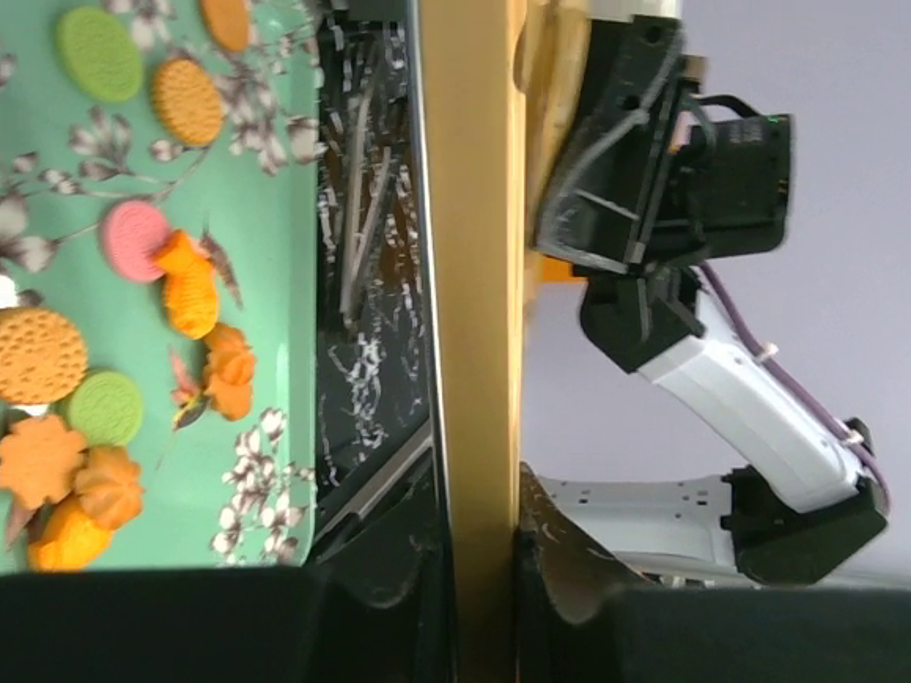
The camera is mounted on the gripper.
### On which side of the orange cookie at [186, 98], left or right as the camera sees it, should a brace go so it doesn't tip when the gripper pulls it sideways?
right

### When adding a border on one side to centre the orange cookie, which side is left without a border, left or right?
right

